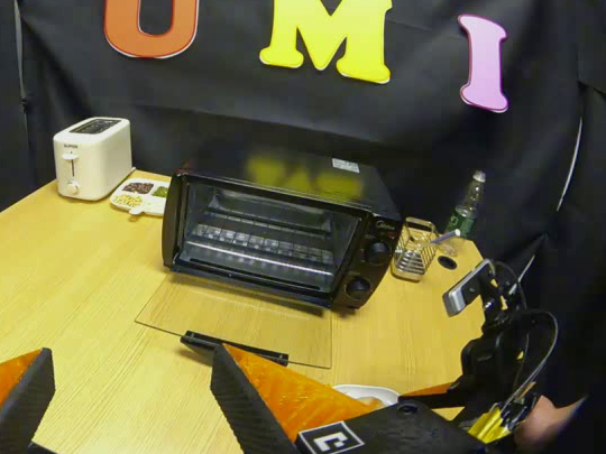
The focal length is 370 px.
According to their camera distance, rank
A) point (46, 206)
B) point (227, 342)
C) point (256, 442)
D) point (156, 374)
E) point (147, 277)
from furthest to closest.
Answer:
point (46, 206) → point (147, 277) → point (227, 342) → point (156, 374) → point (256, 442)

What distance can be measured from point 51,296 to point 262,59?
0.738 meters

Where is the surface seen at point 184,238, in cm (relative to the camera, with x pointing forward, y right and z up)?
(50.8, -17.4, -2.0)

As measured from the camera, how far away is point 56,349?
1.105ft

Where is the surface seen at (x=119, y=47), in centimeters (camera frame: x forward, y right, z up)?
(72.1, -42.3, 53.1)

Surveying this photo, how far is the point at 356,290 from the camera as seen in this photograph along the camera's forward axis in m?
0.502

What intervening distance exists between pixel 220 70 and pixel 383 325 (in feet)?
2.359

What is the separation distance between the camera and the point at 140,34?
714mm

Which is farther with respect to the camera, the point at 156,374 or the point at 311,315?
the point at 311,315

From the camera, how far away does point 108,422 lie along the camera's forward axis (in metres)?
0.287

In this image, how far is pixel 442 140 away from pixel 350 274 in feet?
1.930

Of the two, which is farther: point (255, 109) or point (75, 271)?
point (255, 109)

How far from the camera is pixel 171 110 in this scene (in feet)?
2.698

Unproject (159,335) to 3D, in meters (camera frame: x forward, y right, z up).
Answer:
(0.415, -0.172, -0.162)

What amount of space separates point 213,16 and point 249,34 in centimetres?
10.3

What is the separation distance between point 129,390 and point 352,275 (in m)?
0.329

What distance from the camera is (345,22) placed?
0.748 m

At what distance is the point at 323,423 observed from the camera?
0.319ft

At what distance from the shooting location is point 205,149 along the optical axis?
1.779 ft

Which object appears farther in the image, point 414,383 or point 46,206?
point 46,206

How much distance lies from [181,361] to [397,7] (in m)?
0.953

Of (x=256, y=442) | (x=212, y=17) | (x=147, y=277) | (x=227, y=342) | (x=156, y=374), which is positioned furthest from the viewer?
(x=212, y=17)

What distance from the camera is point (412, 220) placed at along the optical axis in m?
0.787
